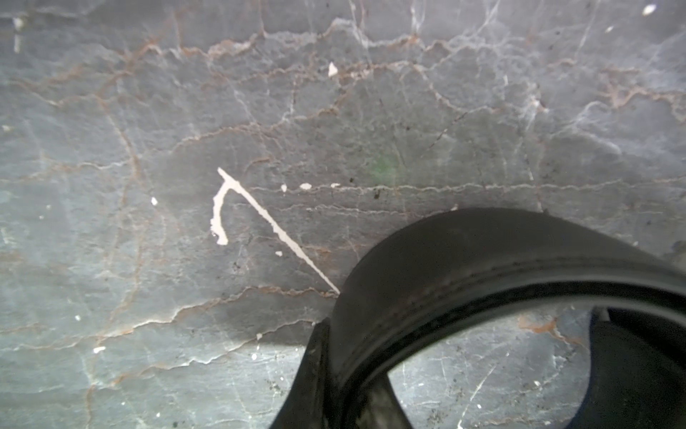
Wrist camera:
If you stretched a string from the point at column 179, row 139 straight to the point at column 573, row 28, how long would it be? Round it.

About 12 cm.

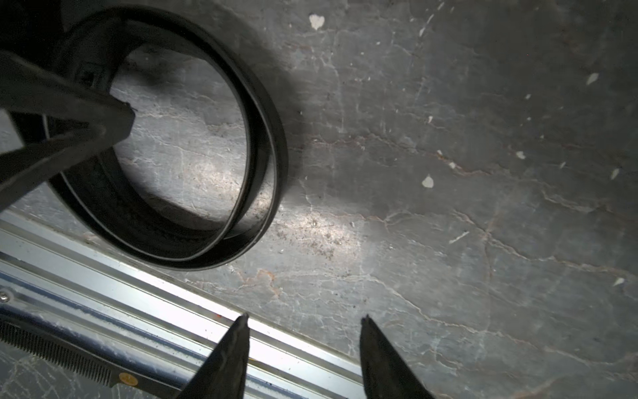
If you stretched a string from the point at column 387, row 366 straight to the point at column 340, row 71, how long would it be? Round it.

About 13 cm.

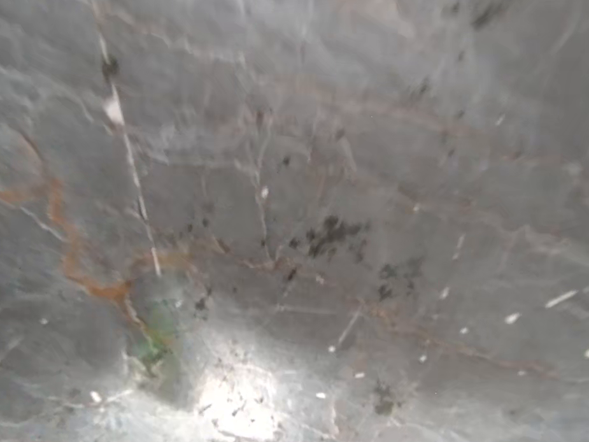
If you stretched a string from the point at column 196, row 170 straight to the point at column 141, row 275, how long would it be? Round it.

About 3 cm.

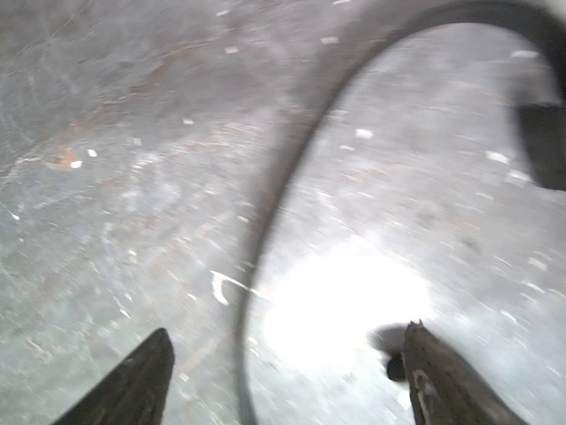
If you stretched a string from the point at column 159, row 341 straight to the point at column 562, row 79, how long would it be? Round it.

About 30 cm.

